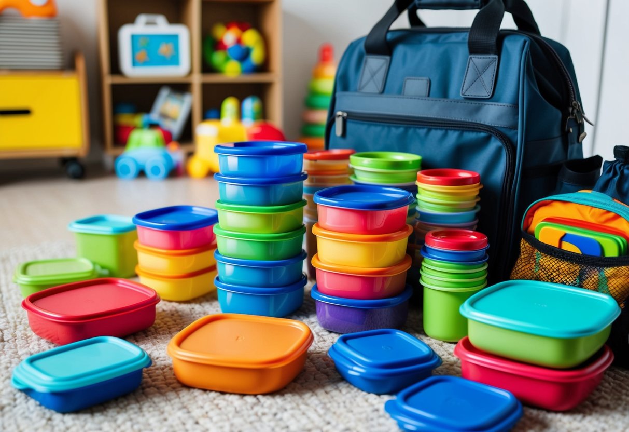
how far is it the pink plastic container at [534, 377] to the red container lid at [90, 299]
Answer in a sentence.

I'd say 20.4 in.

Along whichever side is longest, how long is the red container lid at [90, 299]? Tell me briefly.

Probably 6.2 in.

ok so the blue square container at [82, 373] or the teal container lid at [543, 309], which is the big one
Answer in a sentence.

That would be the teal container lid.

